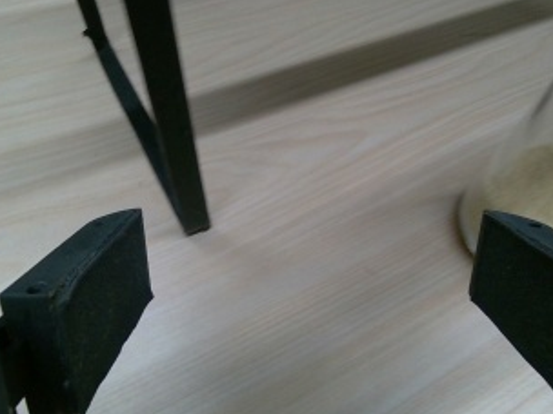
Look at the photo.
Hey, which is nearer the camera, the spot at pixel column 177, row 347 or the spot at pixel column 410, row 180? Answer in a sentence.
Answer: The spot at pixel column 177, row 347 and the spot at pixel column 410, row 180 differ in depth, and the closer of them is the spot at pixel column 177, row 347.
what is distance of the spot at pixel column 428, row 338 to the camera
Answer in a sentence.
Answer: The spot at pixel column 428, row 338 has a depth from the camera of 17.2 centimetres.
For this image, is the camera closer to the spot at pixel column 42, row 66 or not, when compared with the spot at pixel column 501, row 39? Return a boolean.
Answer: true
